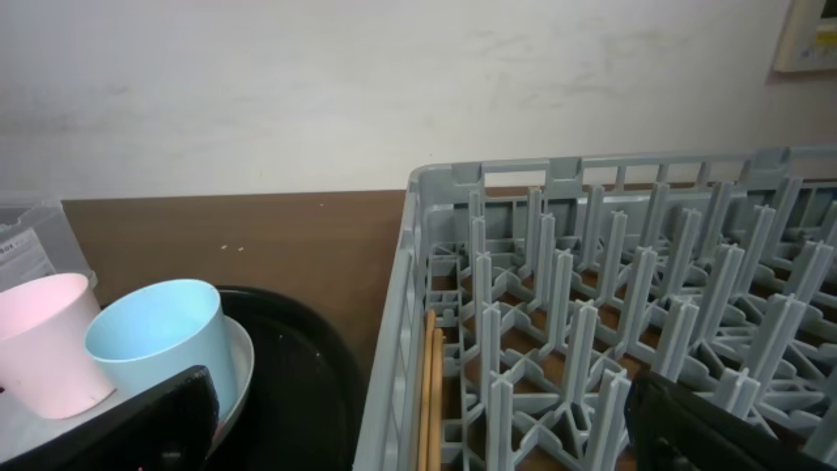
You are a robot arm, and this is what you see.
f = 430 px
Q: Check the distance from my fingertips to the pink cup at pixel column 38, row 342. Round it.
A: around 29 centimetres
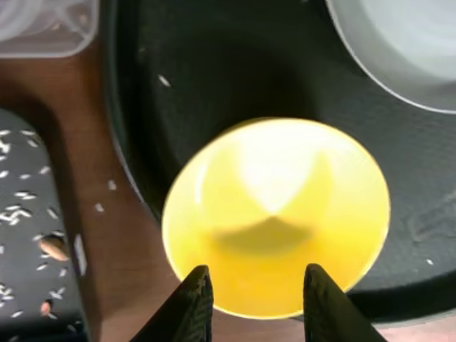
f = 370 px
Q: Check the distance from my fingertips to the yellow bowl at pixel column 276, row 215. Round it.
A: around 15 centimetres
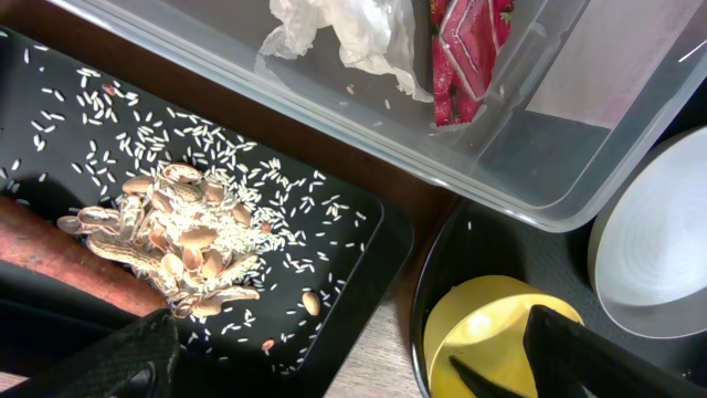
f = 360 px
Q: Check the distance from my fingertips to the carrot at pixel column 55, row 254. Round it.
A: around 21 centimetres
